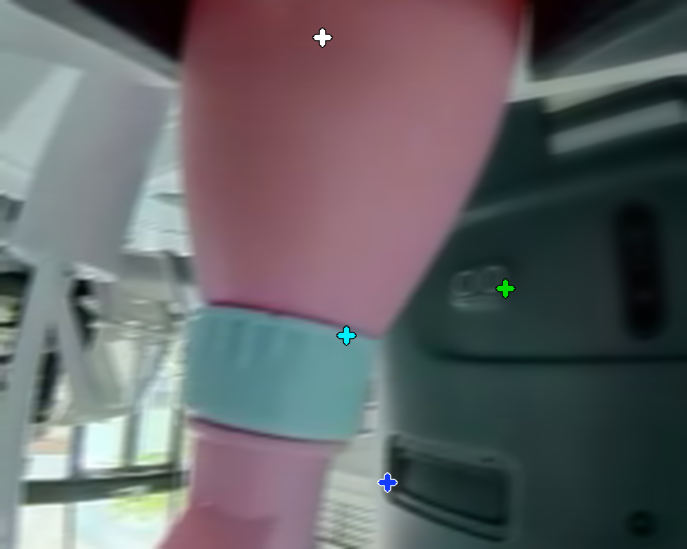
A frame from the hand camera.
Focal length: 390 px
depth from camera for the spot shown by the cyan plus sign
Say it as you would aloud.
six centimetres
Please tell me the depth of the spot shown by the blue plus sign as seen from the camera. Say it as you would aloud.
thirty-four centimetres
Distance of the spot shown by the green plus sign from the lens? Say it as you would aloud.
twenty-eight centimetres
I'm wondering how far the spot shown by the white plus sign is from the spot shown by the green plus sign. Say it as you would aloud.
twenty-six centimetres
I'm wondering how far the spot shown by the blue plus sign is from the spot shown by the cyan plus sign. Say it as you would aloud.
thirty-three centimetres
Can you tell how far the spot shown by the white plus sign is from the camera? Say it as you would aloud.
six centimetres
